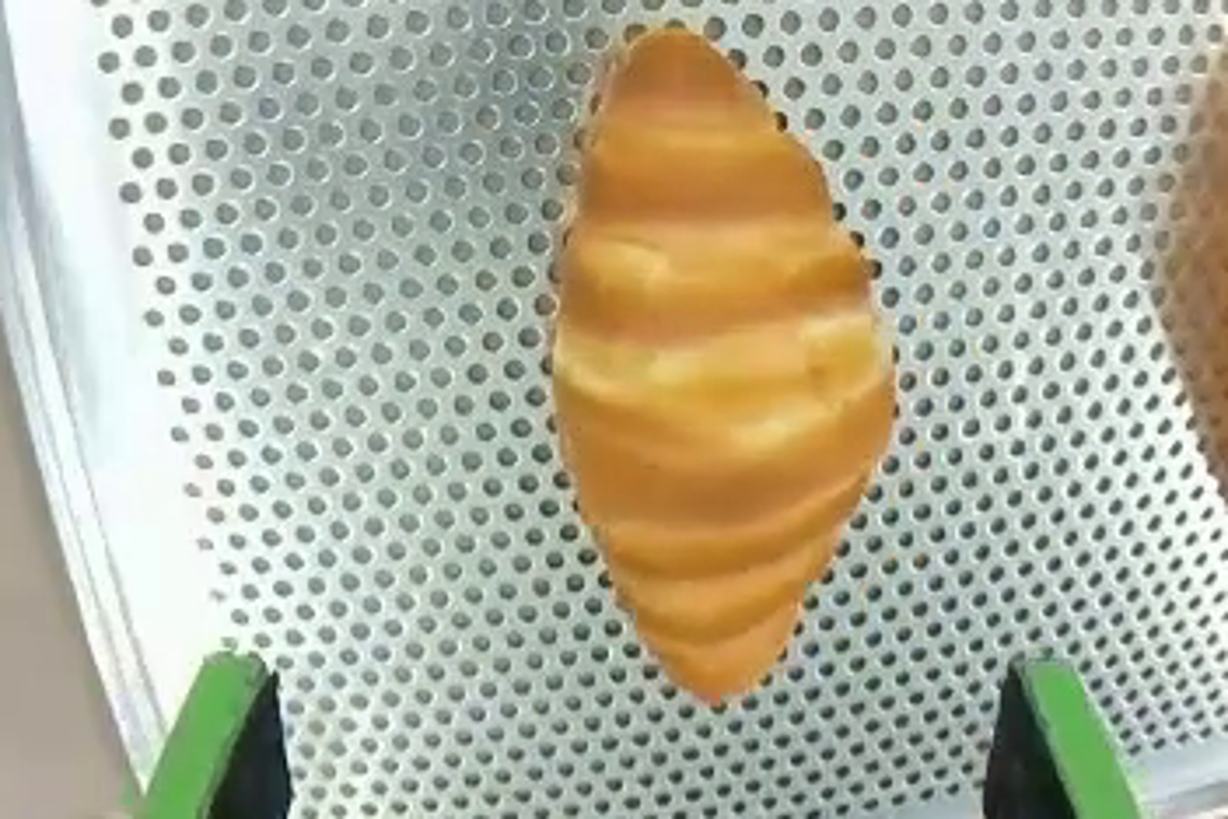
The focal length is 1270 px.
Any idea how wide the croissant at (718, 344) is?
65 millimetres
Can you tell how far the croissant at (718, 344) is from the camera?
230 millimetres
